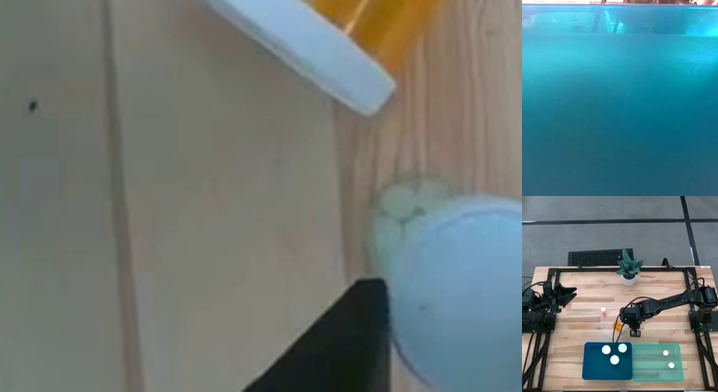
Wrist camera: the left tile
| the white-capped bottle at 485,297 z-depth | 93 mm. |
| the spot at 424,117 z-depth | 156 mm. |
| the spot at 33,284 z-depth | 172 mm. |
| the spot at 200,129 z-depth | 163 mm. |
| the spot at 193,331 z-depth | 168 mm. |
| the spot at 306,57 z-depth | 118 mm. |
